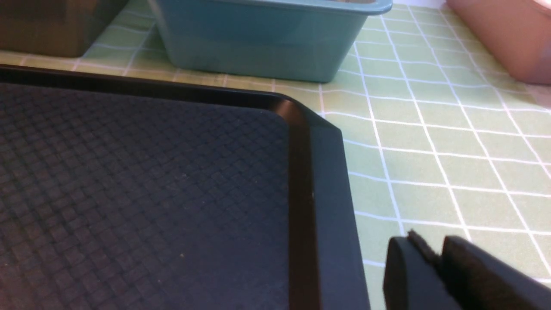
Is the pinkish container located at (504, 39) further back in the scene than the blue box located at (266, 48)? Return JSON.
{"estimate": true}
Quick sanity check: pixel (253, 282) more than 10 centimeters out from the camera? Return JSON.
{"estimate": true}
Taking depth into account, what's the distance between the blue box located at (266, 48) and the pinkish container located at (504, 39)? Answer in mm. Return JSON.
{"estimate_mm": 289}
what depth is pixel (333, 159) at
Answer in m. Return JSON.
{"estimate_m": 0.259}
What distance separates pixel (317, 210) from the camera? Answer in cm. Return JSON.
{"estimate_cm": 22.5}
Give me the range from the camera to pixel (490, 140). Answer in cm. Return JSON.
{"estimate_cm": 34.2}
